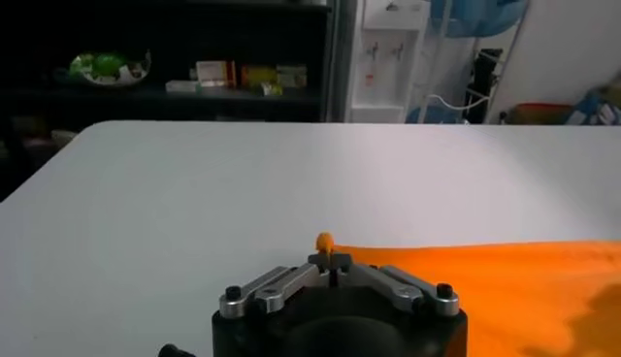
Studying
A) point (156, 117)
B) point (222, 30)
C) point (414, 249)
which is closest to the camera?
point (414, 249)

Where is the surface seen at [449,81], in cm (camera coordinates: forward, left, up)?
(177.8, -76.4, 56.3)

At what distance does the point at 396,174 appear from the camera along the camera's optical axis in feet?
1.155

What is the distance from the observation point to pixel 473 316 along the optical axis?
0.699ft

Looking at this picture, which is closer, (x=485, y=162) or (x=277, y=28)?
(x=485, y=162)

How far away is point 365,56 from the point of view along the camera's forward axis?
1.302 meters

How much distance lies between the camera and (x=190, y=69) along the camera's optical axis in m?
1.507

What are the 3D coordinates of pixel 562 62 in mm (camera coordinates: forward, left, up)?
(1809, -1428, 682)

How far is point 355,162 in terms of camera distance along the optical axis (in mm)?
367

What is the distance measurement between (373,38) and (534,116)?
1273mm

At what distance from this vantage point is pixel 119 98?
1.360 m

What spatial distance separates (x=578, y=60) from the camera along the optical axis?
1.812 metres

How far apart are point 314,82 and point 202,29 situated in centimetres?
58.8

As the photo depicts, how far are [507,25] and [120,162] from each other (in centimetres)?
146.3

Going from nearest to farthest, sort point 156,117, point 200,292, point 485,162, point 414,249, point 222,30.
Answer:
point 200,292 → point 414,249 → point 485,162 → point 222,30 → point 156,117

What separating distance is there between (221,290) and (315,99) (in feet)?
4.440

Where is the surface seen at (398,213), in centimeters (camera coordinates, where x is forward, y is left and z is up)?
(29.7, -7.9, -3.0)

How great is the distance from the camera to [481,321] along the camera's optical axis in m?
0.210

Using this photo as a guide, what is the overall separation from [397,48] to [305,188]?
117.9cm

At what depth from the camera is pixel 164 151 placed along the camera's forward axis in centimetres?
36.7

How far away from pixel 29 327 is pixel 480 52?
1935 mm

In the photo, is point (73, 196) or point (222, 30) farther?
point (222, 30)

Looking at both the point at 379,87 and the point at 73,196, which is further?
the point at 379,87
